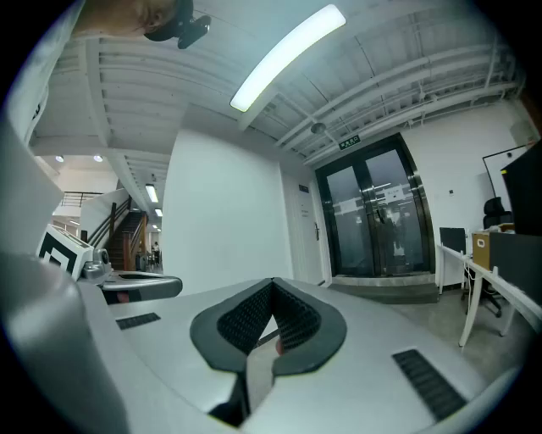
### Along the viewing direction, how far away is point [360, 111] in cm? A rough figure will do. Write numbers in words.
one hundred thirty-eight centimetres

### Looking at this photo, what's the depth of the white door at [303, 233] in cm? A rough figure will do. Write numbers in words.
two hundred four centimetres

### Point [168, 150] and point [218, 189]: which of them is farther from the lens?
point [168, 150]

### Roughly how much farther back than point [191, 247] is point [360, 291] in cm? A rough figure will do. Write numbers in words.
eighty-two centimetres

